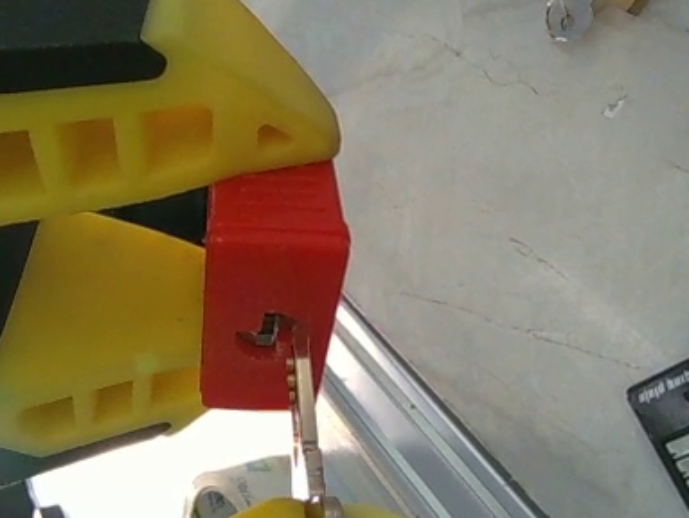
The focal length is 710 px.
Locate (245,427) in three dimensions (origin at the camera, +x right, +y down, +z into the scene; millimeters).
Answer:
(-71, 121, 503)

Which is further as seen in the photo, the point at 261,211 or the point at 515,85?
the point at 515,85

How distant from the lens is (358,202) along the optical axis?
0.408 metres

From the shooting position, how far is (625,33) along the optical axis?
0.289m

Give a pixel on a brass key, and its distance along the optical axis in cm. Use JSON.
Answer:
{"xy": [312, 418], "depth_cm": 9.8}

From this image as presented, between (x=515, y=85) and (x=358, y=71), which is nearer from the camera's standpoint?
(x=515, y=85)

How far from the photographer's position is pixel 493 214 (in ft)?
1.109

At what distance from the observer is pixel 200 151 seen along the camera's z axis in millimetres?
104

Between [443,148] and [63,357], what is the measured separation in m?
0.268

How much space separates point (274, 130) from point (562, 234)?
0.229 meters

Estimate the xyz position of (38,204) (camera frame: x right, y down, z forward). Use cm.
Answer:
(-4.2, -0.8, 9.5)

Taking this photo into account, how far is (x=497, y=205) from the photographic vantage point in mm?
337

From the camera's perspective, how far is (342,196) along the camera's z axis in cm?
41.8

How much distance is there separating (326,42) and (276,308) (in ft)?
1.141

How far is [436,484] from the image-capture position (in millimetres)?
369

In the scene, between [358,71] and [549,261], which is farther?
[358,71]

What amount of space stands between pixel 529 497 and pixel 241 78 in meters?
0.284

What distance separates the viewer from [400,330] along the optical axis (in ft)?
1.266
